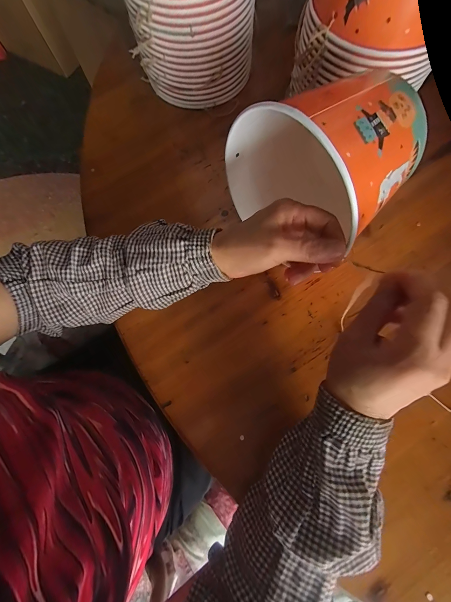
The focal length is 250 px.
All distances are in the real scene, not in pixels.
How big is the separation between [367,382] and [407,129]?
0.21 metres

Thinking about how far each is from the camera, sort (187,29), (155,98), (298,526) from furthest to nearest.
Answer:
(155,98) → (187,29) → (298,526)

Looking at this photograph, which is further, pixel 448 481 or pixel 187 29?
pixel 187 29

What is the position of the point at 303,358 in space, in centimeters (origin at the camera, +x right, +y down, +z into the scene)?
(9.2, 6.9, 29.8)

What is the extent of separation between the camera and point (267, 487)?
0.22 m

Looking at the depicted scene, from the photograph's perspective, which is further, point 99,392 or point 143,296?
point 99,392

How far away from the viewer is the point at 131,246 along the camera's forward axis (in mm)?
249

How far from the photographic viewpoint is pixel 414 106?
0.22 meters

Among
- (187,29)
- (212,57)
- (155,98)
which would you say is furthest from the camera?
(155,98)

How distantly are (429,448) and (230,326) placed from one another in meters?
0.25

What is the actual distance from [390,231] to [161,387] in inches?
13.87

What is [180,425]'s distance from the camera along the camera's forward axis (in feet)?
0.93

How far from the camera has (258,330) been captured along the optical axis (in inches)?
12.07

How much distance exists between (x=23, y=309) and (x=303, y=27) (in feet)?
1.51

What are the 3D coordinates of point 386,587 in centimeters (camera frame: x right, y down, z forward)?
(15.5, 27.6, 24.3)

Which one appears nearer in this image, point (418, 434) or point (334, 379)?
point (334, 379)

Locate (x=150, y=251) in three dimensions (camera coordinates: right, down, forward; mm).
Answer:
(-72, -47, 242)

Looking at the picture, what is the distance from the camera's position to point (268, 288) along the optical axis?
0.32 metres

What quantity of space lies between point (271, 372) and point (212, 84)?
40.1 cm

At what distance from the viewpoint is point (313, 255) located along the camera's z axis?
0.21 metres

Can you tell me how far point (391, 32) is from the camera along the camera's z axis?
24.1cm

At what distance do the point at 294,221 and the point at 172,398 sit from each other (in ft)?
0.76

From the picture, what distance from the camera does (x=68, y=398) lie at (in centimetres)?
30.7
